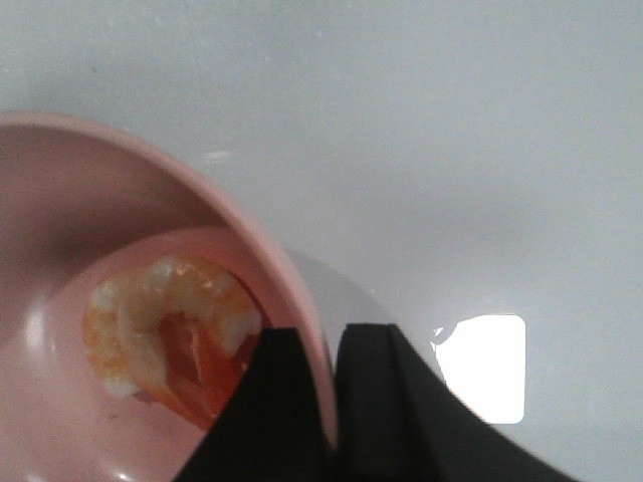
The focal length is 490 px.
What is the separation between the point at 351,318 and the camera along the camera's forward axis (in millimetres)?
175

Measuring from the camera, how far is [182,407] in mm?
150

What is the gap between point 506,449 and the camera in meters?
0.071

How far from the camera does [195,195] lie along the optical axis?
140 millimetres

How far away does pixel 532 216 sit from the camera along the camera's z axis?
166mm

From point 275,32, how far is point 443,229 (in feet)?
0.287

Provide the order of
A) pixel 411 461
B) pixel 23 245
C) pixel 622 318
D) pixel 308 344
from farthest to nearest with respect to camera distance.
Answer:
pixel 622 318 > pixel 23 245 > pixel 308 344 > pixel 411 461

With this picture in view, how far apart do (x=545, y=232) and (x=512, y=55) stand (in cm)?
5.9

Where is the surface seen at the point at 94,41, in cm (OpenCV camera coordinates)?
(-7.6, -6.3, 16.9)

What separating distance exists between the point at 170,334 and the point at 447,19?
0.133 metres

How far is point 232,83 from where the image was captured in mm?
170

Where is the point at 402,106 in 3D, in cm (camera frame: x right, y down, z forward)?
(2.8, -4.1, 16.7)

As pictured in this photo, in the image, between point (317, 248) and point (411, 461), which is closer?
point (411, 461)

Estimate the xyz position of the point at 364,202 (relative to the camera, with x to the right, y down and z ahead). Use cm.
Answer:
(1.6, -0.9, 17.1)

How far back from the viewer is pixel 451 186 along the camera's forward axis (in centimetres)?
16.8

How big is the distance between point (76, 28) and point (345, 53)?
0.298ft

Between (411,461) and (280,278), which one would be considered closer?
(411,461)

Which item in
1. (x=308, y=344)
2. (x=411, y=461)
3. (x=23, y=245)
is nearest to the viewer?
(x=411, y=461)

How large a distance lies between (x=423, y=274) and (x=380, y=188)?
0.110 ft

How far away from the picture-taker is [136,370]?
0.150 meters

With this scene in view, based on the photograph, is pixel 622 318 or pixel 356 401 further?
pixel 622 318

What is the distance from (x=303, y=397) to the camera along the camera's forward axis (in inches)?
3.47

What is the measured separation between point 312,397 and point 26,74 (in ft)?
0.509
